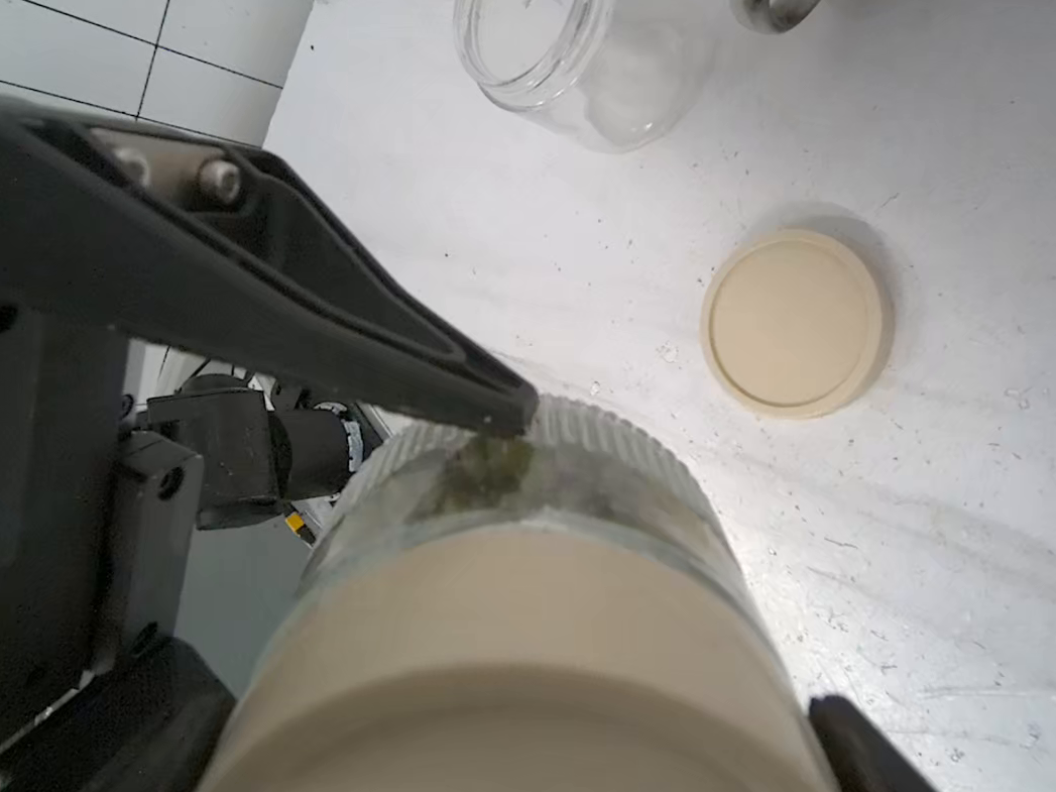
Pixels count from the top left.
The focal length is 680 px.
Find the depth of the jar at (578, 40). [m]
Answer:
The jar at (578, 40) sits 0.297 m from the camera.
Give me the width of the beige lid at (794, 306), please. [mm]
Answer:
The beige lid at (794, 306) has a width of 79 mm.
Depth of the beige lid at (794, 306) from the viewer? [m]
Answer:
The depth of the beige lid at (794, 306) is 0.301 m.
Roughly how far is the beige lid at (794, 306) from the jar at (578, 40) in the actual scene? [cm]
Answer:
The vector from the beige lid at (794, 306) to the jar at (578, 40) has a length of 14.5 cm.
